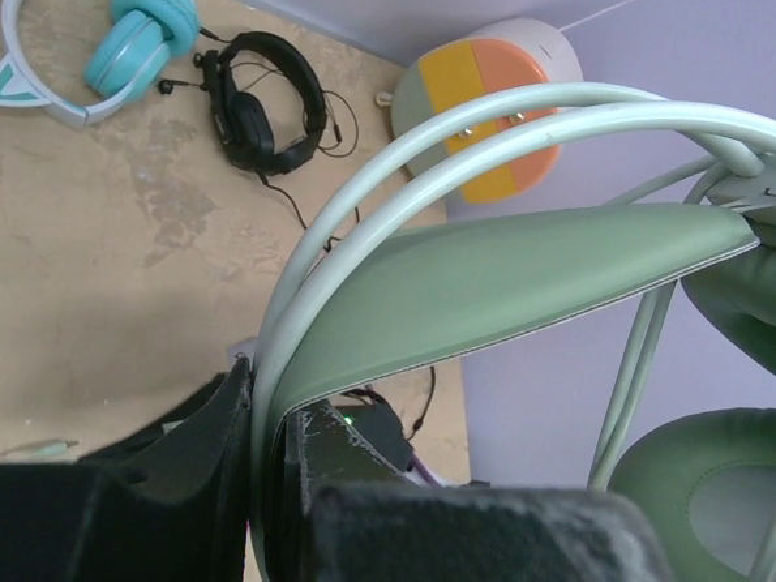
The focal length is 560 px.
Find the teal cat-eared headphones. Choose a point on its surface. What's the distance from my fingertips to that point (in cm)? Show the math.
Where the fingertips would meet: at (281, 369), depth ≈ 14.8 cm
Teal cat-eared headphones: at (150, 37), depth ≈ 52.7 cm
Ahead = object depth − fingertip depth = 52.7 − 14.8 = 37.9 cm
Right of the fingertips ≈ -14.4 cm
Down from the fingertips ≈ -24.9 cm
Straight-line distance = √(ahead² + right² + down²) = √(37.9² + (-14.4)² + (-24.9)²) = 47.6 cm
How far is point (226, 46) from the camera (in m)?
0.68
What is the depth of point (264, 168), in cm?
64.9
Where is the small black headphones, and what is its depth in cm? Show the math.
Location: (239, 115)
Edge pixels: (244, 33), (290, 171)
Span in the image = √((290 − 244)² + (171 − 33)²) = 145 px
True span ≈ 17.5 cm
Distance = focal length × true span / span in the image = 560 × 17.5 / 145 = 67.6 cm
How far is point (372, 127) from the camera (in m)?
0.87
